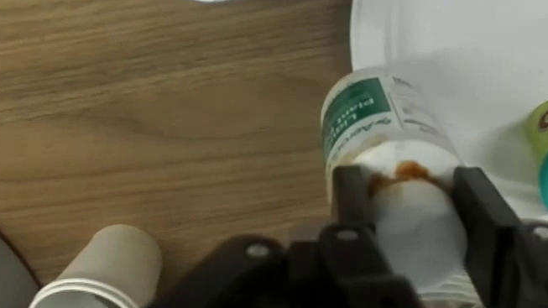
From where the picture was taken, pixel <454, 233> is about 0.157m away.
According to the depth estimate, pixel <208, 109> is 0.331m from the camera.
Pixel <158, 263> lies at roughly 0.372m from the camera.
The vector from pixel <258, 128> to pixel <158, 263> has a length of 0.106m.
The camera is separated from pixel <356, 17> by 0.278m.
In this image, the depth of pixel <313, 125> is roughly 0.328m.
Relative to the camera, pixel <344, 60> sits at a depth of 0.309m.
